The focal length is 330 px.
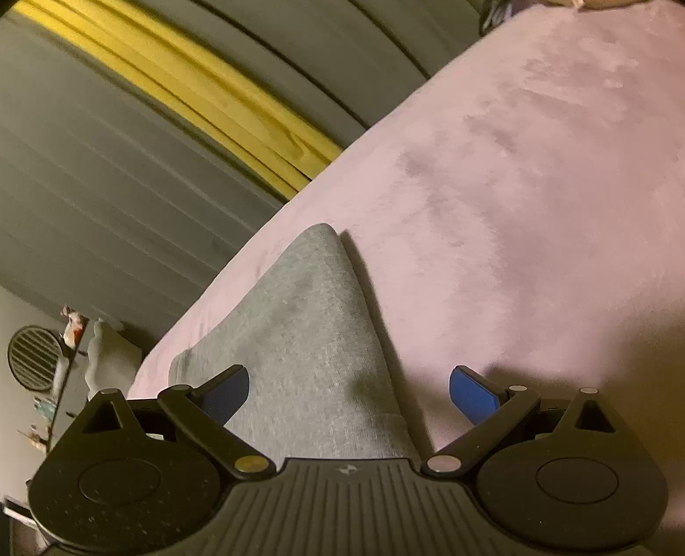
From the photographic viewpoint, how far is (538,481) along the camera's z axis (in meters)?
0.04

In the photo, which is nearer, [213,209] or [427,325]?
[427,325]

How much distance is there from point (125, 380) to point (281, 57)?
5.909 feet

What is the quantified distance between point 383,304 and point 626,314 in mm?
188

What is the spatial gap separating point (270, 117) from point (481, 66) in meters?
0.94

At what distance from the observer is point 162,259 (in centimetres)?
150.1

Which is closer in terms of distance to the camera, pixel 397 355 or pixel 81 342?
pixel 397 355

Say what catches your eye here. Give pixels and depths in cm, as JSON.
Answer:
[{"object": "pink bed cover", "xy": [519, 192], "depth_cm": 22.0}, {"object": "pants", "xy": [309, 328], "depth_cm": 28.8}]

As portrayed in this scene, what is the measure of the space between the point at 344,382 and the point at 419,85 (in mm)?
1222

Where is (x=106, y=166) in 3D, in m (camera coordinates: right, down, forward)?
(-1.031, -0.504, 1.098)

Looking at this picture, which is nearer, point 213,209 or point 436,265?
point 436,265

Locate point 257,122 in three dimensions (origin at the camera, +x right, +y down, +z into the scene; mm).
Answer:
(-317, -588, 1102)

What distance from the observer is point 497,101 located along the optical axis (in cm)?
28.9

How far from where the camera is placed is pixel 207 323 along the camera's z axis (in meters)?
0.59

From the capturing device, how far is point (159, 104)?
99.2 cm

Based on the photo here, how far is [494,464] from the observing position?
0.174 ft

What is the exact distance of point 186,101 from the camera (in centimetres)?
99.8

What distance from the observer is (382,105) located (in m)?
1.14
